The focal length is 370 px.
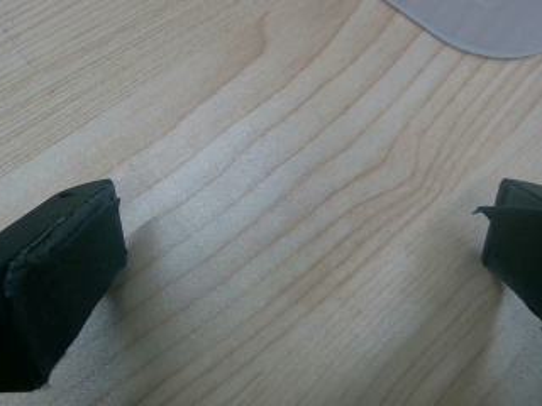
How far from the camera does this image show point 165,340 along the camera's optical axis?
0.292 feet

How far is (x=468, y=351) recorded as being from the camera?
0.087 metres

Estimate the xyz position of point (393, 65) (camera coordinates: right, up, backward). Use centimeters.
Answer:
(4.0, 4.5, -11.9)

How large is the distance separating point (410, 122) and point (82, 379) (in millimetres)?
112

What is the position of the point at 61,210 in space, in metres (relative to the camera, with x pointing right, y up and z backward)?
(-0.040, -0.001, -0.070)

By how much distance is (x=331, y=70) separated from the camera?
11.9 centimetres

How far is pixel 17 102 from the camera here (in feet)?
0.380

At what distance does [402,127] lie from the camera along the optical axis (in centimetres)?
11.0

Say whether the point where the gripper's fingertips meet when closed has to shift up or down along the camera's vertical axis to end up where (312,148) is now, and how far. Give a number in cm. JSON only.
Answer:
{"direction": "up", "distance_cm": 1.8}

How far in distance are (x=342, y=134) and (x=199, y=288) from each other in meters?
0.060

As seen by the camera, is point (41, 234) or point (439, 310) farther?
point (439, 310)

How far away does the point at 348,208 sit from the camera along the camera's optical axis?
0.331 ft

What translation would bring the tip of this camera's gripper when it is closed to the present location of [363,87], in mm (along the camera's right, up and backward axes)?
(17, 39, -5)

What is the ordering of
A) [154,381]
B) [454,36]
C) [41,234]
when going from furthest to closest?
[454,36]
[154,381]
[41,234]

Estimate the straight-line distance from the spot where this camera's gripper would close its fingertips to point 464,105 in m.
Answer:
0.058

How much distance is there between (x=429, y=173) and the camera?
0.343 ft

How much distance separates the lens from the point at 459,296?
0.092 meters

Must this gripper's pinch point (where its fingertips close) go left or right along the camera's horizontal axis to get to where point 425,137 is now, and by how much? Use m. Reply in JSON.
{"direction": "right", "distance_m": 0.034}

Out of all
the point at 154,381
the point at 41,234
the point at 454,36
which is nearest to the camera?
the point at 41,234

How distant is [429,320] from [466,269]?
0.017 m

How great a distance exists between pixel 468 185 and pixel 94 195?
97 millimetres

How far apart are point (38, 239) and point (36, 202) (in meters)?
0.051

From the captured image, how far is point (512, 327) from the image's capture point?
3.50 inches

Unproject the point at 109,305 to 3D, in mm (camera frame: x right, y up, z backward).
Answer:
(-40, -26, -92)

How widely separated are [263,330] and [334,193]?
1.62 inches

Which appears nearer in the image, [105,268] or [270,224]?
[105,268]
